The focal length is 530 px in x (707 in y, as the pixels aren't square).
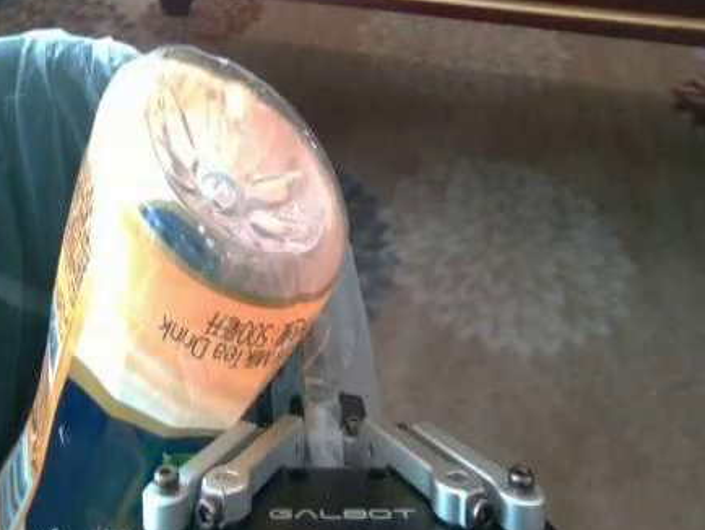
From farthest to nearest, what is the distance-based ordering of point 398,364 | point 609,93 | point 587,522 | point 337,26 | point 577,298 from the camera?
1. point 337,26
2. point 609,93
3. point 577,298
4. point 398,364
5. point 587,522

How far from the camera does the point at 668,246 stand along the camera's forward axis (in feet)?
2.451

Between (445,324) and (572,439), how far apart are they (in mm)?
162

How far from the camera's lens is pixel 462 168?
0.850 m

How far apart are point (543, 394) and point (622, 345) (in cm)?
11.9

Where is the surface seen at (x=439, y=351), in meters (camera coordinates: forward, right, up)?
(0.626, 0.098, -0.075)

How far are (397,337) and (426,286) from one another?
3.17 inches

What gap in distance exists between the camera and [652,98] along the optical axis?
39.05 inches

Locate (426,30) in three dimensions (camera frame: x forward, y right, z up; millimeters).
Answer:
(1184, 162, 394)

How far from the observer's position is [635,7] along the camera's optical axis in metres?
0.414

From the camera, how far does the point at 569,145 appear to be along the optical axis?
2.929 ft

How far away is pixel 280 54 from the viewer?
1.101 meters

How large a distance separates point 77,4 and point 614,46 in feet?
4.143

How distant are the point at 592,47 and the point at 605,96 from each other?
0.173m

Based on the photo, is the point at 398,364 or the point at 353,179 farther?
the point at 353,179

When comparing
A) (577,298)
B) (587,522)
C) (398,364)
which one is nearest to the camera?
(587,522)

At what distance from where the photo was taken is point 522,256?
0.727 meters

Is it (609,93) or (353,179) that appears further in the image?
(609,93)

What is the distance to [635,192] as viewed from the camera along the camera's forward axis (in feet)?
2.678

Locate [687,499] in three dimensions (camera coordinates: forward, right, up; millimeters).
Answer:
(530, 309, -163)

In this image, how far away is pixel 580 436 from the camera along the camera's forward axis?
0.567 meters

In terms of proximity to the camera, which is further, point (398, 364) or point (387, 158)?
point (387, 158)

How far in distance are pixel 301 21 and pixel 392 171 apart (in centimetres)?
51.2
